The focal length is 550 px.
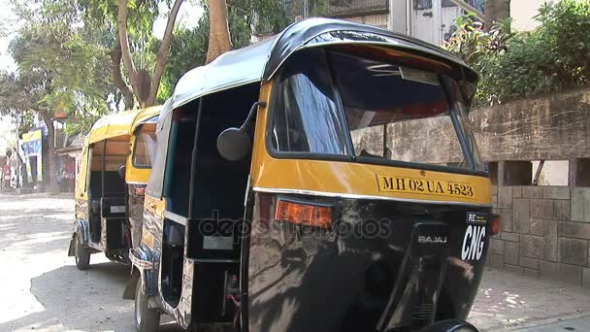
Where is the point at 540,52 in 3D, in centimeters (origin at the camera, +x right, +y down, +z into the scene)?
(326, -150, 728)

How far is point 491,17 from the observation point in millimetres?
10164

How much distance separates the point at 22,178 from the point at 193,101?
50174mm

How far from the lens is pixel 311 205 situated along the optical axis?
9.71 feet

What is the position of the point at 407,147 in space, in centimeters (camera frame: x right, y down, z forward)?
(75, -13, 366)

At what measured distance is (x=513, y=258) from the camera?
7.57 m

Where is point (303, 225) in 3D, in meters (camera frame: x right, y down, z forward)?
(0.04, 0.32, 2.99)

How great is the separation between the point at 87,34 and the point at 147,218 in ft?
50.0

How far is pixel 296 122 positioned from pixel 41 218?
17904 millimetres

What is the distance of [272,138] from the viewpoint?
10.5 feet

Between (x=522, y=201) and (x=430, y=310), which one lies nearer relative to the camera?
(x=430, y=310)

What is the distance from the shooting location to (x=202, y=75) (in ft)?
14.3

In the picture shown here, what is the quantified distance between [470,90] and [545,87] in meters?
3.68

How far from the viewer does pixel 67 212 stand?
22.3 m

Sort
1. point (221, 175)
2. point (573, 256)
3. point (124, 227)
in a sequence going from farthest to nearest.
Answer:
point (124, 227) > point (573, 256) > point (221, 175)

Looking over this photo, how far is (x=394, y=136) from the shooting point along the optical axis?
13.0 feet

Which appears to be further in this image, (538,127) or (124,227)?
(124,227)

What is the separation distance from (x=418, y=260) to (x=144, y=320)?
10.7 ft

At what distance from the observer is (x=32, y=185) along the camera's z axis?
154 ft

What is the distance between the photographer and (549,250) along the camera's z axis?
7027mm

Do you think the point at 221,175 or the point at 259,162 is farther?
the point at 221,175

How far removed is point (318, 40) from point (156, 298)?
298 cm

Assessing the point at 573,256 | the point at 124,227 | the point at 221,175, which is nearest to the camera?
the point at 221,175
